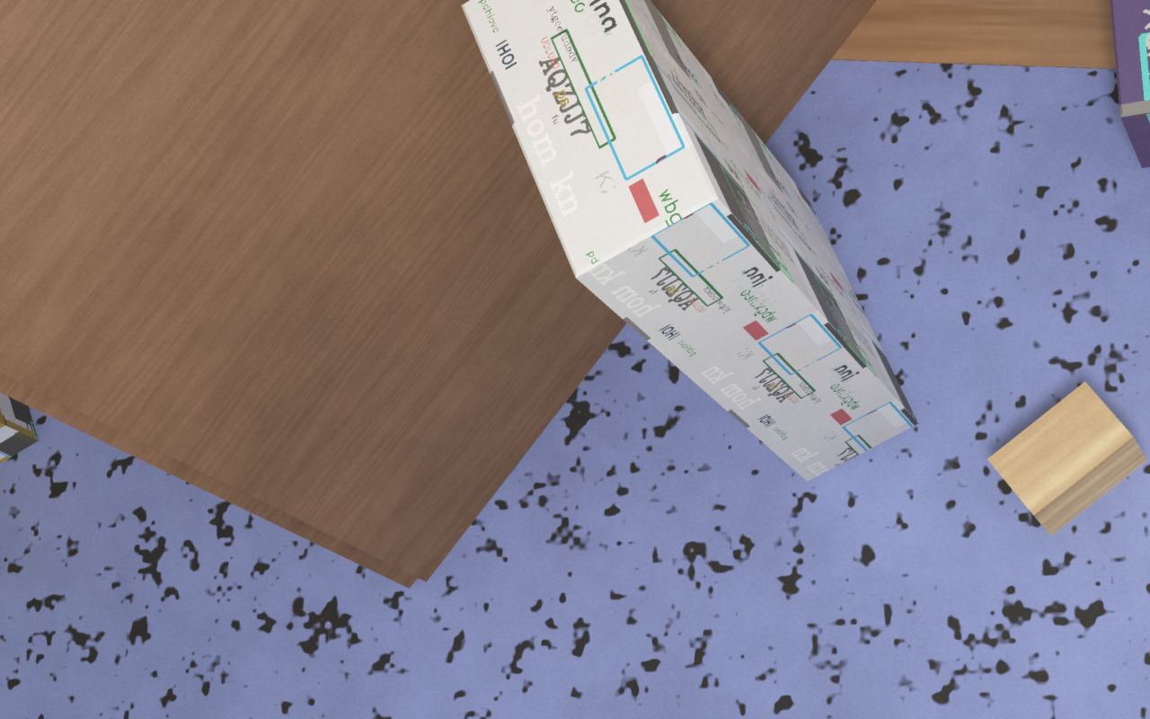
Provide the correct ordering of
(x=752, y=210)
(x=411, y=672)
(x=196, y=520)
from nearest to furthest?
(x=752, y=210) → (x=411, y=672) → (x=196, y=520)

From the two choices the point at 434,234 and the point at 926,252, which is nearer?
the point at 434,234

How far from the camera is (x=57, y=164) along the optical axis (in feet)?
1.629

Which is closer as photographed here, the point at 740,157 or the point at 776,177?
the point at 740,157

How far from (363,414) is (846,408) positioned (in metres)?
0.142

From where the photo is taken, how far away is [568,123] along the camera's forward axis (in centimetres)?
52.9

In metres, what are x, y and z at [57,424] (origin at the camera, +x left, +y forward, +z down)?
(0.190, 0.799, 0.024)

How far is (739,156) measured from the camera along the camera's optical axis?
58.8 centimetres

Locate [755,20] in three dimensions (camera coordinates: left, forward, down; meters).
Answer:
(-0.056, 0.673, -0.105)

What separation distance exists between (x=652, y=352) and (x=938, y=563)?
121 millimetres

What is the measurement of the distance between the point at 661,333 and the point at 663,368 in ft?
0.502

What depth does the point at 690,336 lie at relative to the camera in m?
0.562

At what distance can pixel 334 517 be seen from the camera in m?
0.657

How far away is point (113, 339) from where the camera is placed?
54.3 cm

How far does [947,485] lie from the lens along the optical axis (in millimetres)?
658

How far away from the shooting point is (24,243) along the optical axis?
503mm

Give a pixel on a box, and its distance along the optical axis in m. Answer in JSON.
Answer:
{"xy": [690, 224], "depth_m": 0.513}

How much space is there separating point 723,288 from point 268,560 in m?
0.259
